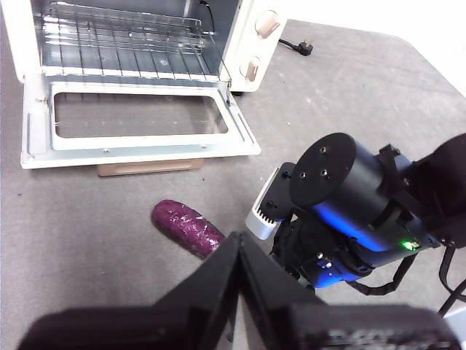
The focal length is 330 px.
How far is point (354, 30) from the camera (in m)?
1.009
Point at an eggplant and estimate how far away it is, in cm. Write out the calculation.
Pixel: (186, 228)
Edge pixels: (174, 242), (197, 211)
Apparent size = sqrt((197 - 174)^2 + (242 - 211)^2) = 39 px
Actual size ≈ 4.4 cm
Depth = focal length * actual size / apparent size = 330 * 4.4 / 39 = 37.2 cm
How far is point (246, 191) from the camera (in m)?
0.479
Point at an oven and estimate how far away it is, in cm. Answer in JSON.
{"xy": [247, 30], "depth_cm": 48.4}
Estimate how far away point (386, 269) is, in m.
0.465
